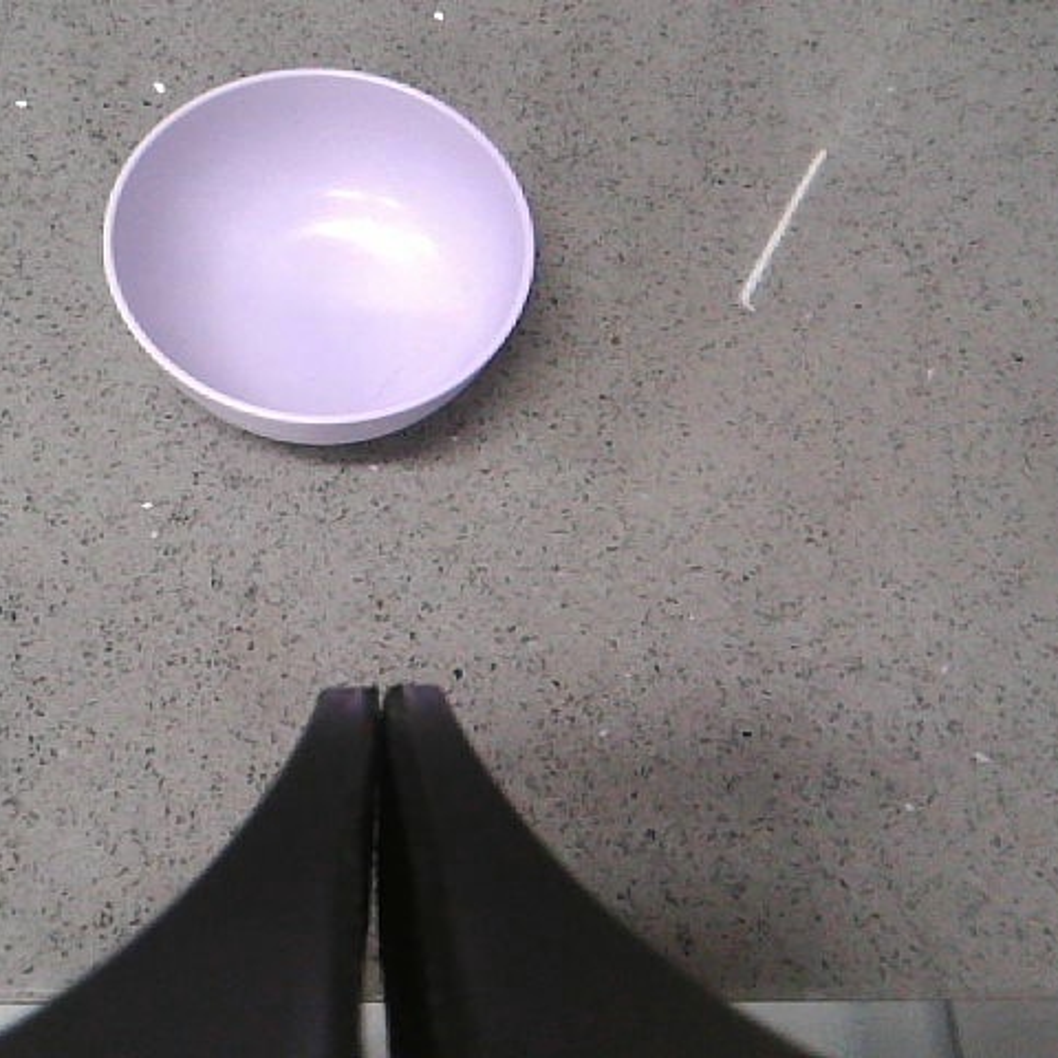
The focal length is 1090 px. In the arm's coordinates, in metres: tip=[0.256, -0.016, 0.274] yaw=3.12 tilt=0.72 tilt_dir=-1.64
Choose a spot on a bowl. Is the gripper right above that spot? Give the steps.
Bowl: pixel (320, 232)
Going straight down, the gripper lands at: (343, 846)
Error right in the image ≈ -0.013 m
Error up in the image ≈ 0.208 m
Image right, in the arm's axes = (cos(yaw), sin(yaw)) = (cos(3.12), sin(3.12)) = (-1.000, 0.022)
Image up, in the arm's axes = (-sin(yaw), cos(yaw)) = (-0.022, -1.000)
Move = error right × image right + error up × image up = -0.013 × (-1.000, 0.022) + 0.208 × (-0.022, -1.000) = (0.008, -0.208) m
New position = tip + move = (0.256, -0.016) + (0.008, -0.208) = (0.264, -0.224) m
Length of the move = √(0.008² + (-0.208)²) = 0.208 m
Lined up (within 0.02 m)? 0.208 ≥ 0.02, so no
